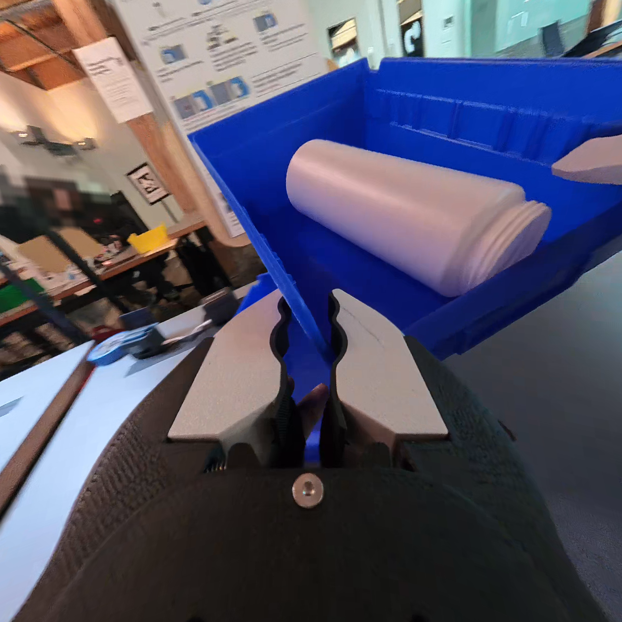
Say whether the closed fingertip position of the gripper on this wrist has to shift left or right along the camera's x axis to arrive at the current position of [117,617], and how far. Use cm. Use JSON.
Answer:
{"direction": "left", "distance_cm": 2.6}

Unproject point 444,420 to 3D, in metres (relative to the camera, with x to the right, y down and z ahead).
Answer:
(0.034, 0.028, 0.065)

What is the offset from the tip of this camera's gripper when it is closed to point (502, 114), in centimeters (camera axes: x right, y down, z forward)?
(14.0, -13.2, 4.6)

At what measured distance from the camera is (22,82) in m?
4.17

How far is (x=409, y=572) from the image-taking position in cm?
4.0

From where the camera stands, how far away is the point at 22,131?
11.752 feet

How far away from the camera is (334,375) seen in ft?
0.26

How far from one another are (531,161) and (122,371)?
0.72 m

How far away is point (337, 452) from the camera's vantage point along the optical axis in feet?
0.32

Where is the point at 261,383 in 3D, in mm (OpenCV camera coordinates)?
(-14, 21, 76)

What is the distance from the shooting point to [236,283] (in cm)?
259.8

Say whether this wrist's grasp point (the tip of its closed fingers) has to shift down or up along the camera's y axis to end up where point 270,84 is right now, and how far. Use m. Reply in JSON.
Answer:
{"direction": "up", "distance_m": 0.378}

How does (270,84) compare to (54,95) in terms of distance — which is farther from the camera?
(54,95)

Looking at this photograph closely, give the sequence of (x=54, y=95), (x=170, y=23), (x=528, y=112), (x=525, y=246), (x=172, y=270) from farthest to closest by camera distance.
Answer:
(x=54, y=95)
(x=172, y=270)
(x=170, y=23)
(x=528, y=112)
(x=525, y=246)

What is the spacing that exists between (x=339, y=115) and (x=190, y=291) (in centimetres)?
273.8

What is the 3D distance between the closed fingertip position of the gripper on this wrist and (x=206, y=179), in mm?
429

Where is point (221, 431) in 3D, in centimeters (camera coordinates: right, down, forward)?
(-2.2, 2.9, 6.4)

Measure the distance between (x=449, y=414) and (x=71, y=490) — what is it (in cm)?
51.1

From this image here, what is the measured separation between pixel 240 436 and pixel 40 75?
7.57 metres

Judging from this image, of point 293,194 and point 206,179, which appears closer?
point 293,194

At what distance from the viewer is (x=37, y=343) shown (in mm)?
1904

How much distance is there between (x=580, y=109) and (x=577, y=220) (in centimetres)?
6.4

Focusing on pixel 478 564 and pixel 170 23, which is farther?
pixel 170 23

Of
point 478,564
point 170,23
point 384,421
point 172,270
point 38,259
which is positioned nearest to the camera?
point 478,564

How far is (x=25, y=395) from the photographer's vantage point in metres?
0.55

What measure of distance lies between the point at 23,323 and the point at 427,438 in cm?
237.8

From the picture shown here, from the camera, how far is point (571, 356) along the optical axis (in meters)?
0.28
